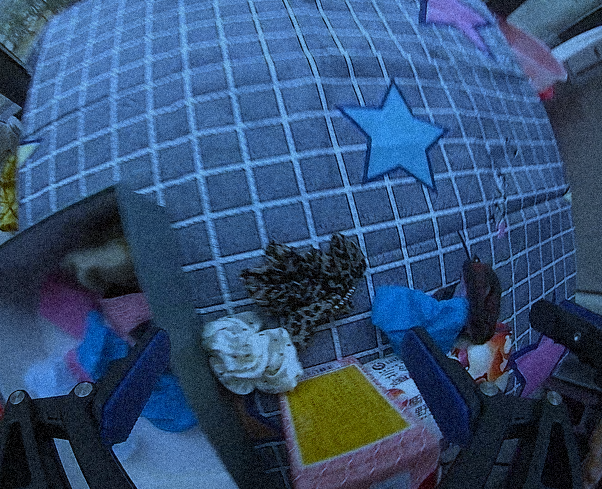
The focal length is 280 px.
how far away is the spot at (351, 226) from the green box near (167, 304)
Around 7 inches

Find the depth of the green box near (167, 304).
Around 7 inches

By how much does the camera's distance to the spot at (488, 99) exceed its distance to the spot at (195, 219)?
Around 2 inches

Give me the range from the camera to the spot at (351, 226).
Around 10 inches

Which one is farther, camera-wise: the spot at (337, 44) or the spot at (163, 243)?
The spot at (337, 44)

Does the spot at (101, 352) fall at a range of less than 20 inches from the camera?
Yes

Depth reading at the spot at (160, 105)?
Around 9 inches

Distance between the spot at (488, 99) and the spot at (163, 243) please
Around 17 inches

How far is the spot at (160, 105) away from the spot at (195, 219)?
Around 5 inches

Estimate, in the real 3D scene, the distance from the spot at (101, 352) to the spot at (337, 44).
Around 15 inches

